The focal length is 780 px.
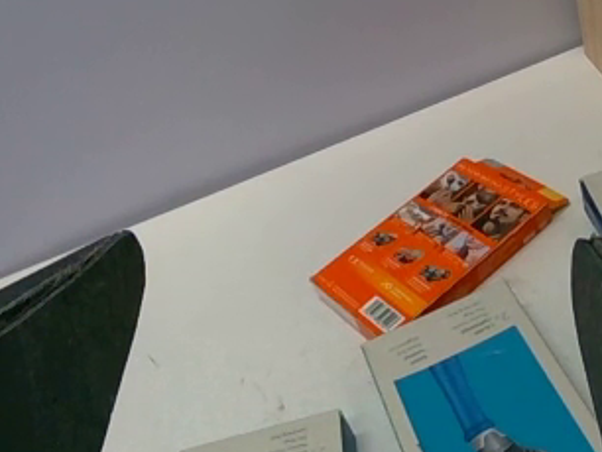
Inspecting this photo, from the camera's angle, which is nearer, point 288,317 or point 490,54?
point 288,317

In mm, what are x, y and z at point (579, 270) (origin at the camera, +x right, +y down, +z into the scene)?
(53, 8, 143)

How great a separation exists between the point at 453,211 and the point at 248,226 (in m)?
0.206

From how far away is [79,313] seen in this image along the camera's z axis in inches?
4.90

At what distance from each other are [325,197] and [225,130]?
120 millimetres

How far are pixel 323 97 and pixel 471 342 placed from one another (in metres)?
0.325

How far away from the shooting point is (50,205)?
2.533ft

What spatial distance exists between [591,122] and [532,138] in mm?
55

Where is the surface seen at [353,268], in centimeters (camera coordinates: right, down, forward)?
(4.2, 3.2, 61.2)

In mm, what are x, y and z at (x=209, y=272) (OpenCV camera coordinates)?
(-79, 40, 706)

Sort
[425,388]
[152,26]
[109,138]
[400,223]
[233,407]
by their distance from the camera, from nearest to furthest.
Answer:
[425,388]
[233,407]
[400,223]
[152,26]
[109,138]

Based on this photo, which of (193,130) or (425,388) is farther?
(193,130)

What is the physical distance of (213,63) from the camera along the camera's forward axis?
70.8cm

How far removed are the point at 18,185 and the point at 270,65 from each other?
0.261 m

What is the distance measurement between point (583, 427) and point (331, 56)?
0.418 m

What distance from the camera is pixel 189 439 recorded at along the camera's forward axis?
58.4cm

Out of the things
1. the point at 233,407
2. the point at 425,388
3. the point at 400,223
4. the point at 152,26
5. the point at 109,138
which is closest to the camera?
the point at 425,388

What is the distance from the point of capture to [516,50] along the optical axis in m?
0.753

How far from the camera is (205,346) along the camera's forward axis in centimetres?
64.5

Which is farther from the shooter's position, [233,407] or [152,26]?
[152,26]

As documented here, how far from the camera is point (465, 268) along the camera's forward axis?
0.571 meters

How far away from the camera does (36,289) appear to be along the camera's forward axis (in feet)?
0.379

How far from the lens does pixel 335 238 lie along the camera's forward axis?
680 millimetres
